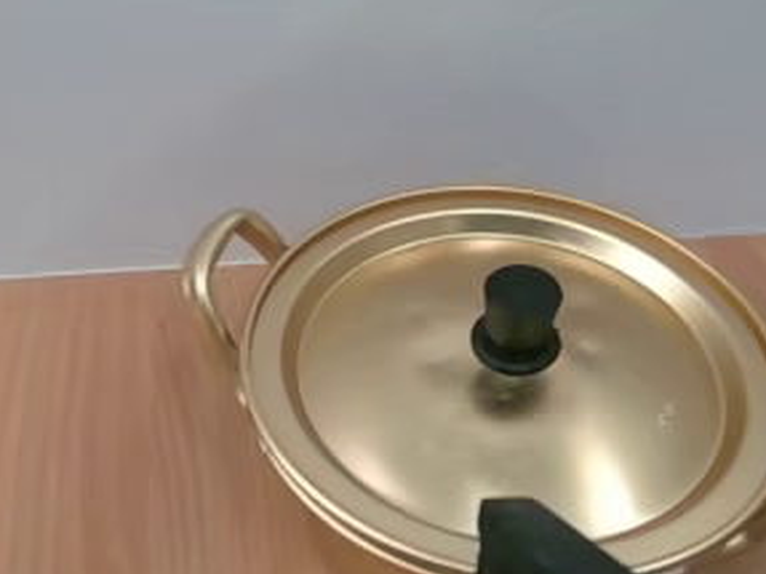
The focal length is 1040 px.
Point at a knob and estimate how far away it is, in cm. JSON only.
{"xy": [516, 321], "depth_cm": 30.8}
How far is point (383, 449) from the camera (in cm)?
30.3
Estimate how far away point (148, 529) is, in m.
0.370
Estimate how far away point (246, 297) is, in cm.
46.0
